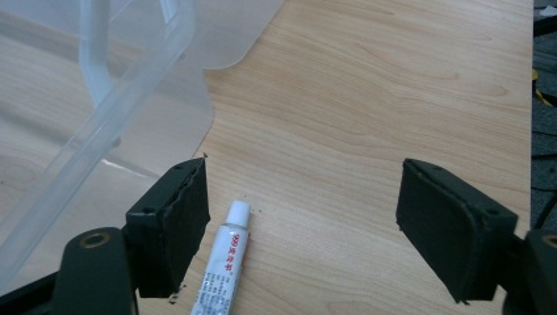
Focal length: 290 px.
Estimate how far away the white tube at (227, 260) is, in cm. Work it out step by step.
Actual span: about 2.0 cm
Edges: (210, 255), (240, 265)
Span in pixels = sqrt((240 - 210)^2 + (265 - 255)^2) = 32 px
Distance = focal length * actual span / span in pixels = 290 * 2.0 / 32 = 18.1 cm
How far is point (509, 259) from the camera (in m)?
0.065
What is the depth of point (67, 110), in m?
0.236
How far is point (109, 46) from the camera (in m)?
0.266
